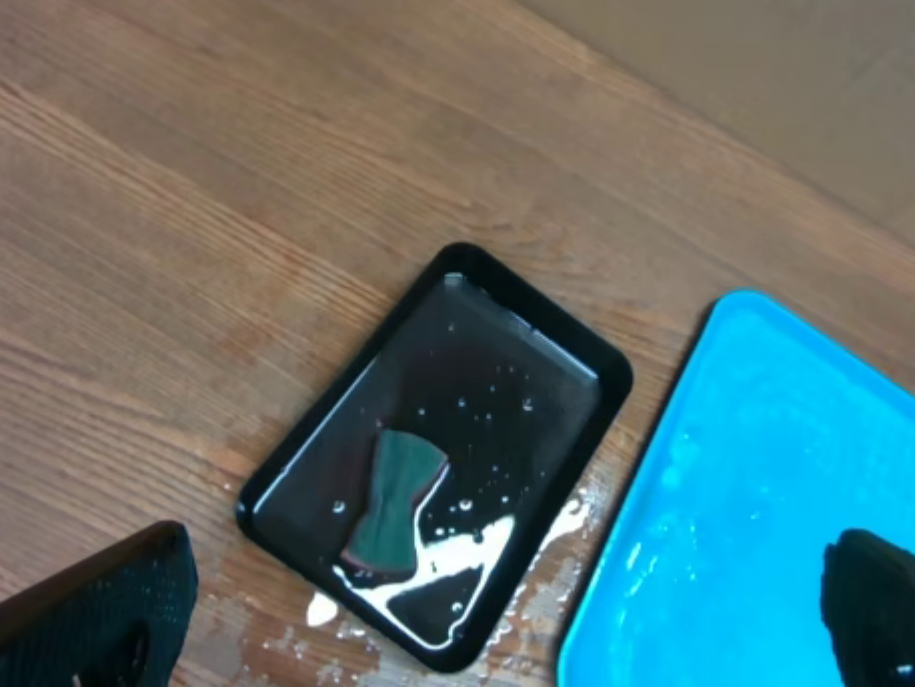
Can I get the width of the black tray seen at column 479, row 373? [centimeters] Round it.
Somewhere near 27 centimeters.
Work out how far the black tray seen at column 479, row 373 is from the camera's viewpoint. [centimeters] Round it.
I'd say 52 centimeters.
